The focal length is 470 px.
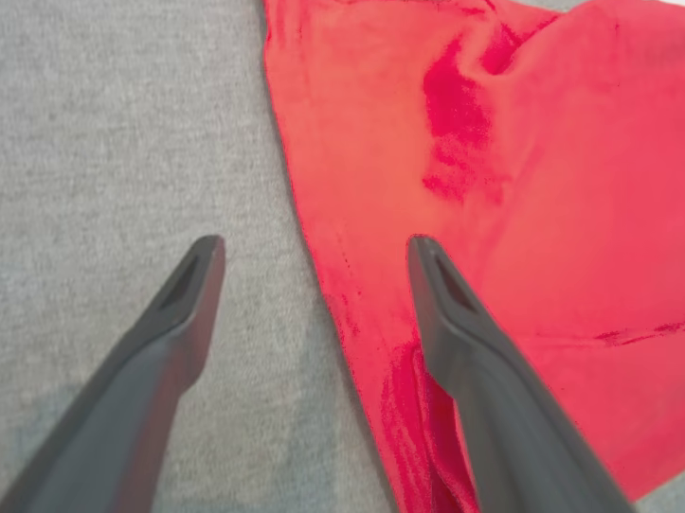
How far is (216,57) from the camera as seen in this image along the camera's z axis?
0.162 meters

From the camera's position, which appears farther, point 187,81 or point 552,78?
point 552,78

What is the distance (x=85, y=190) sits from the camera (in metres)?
0.135

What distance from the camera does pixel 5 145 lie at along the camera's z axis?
0.420 feet

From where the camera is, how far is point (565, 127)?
0.734 feet

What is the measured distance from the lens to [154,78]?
15.1 cm

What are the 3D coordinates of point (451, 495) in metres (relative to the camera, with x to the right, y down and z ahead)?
(0.035, 0.078, 0.160)

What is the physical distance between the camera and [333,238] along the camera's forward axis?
160 millimetres

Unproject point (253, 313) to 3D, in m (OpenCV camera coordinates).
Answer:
(-0.028, 0.018, 0.148)

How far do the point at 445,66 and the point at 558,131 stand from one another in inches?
2.73

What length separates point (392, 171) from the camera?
178 mm

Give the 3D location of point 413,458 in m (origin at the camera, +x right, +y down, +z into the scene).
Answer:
(0.023, 0.065, 0.157)

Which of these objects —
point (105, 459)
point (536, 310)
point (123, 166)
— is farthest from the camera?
point (536, 310)

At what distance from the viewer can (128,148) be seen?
142mm

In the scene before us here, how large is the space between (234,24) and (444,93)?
8.8 centimetres

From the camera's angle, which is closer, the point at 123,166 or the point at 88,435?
the point at 88,435

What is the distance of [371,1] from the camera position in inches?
7.32

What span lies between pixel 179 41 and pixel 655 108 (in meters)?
0.247

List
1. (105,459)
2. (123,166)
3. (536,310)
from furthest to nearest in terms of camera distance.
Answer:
1. (536,310)
2. (123,166)
3. (105,459)

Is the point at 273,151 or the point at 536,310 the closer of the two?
the point at 273,151

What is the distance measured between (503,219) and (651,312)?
9.5 cm

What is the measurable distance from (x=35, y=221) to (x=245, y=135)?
72 mm

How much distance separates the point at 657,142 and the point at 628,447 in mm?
155
